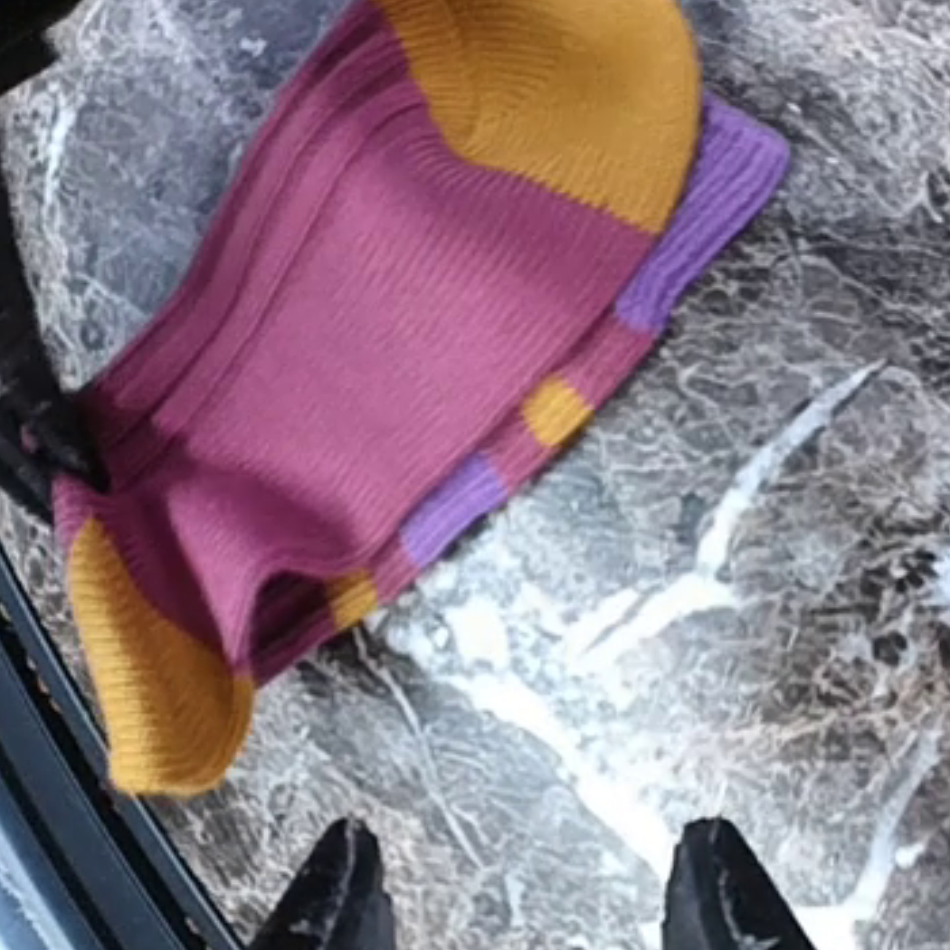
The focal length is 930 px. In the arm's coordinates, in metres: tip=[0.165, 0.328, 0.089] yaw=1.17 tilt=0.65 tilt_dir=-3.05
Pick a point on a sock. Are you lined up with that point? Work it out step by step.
Sock: pixel (457, 185)
Spot straight below the gripper: (696, 702)
Error right in the picture ≈ -0.038 m
Error up in the picture ≈ 0.089 m
Picture right, in the arm's axes = (cos(yaw), sin(yaw)) = (cos(1.17), sin(1.17)) = (0.390, 0.921)
Picture up, in the arm's axes = (-sin(yaw), cos(yaw)) = (-0.921, 0.390)
Move = error right * picture right + error up * picture up = -0.038 * (0.390, 0.921) + 0.089 * (-0.921, 0.390) = (-0.097, 0.000) m
New position = tip + move = (0.165, 0.328) + (-0.097, 0.000) = (0.068, 0.328) m
Distance to move = sqrt((-0.097)^2 + 0.000^2) = 0.097 m
Lined up (within 0.02 m)? 0.097 >= 0.02, so no
